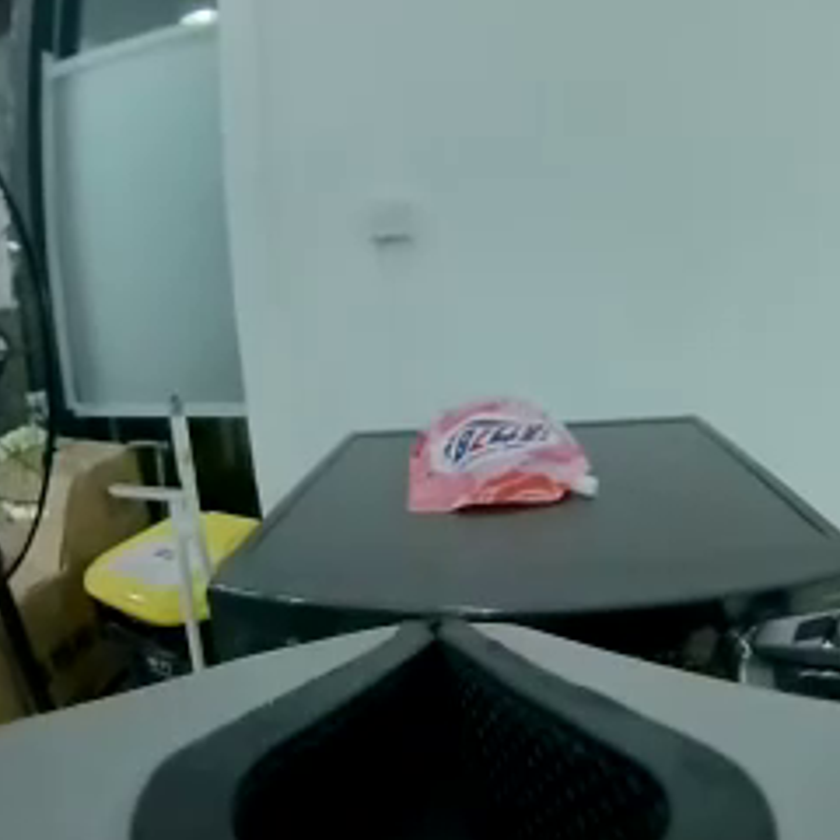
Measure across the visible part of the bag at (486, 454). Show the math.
Actual size ≈ 21.9 cm
Edges: (411, 461), (582, 447)
Size in the image = √((582 - 411)² + (461 - 447)²) = 172 px
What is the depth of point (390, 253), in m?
1.117
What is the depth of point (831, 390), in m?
1.026
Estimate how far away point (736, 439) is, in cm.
107.8
